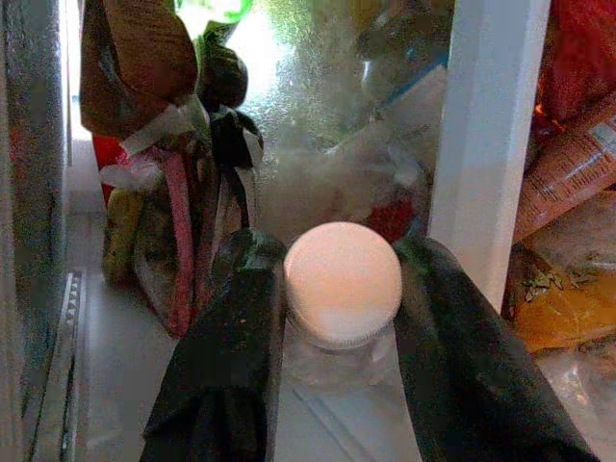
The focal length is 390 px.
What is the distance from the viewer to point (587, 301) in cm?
24.9

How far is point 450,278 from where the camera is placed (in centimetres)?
7.6

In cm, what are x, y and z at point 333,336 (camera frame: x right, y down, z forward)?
(0.5, 2.4, 8.4)

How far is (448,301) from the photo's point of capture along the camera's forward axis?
0.070 meters

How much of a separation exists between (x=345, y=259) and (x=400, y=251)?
1.4 cm

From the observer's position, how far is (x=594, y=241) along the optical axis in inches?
9.74

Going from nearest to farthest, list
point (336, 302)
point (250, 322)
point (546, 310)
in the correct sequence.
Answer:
point (250, 322), point (336, 302), point (546, 310)

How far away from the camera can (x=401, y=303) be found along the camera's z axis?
0.089 m

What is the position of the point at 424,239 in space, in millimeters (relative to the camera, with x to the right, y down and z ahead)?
(27, 3, 94)

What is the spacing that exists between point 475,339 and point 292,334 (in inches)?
1.91

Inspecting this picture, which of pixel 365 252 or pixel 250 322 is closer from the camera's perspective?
pixel 250 322

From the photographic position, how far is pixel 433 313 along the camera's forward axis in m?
0.070

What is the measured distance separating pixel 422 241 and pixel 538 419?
0.046 metres

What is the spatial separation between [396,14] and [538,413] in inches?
11.25

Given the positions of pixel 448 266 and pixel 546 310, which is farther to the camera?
pixel 546 310

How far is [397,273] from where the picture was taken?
0.289ft

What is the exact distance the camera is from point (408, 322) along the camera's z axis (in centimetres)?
8.3
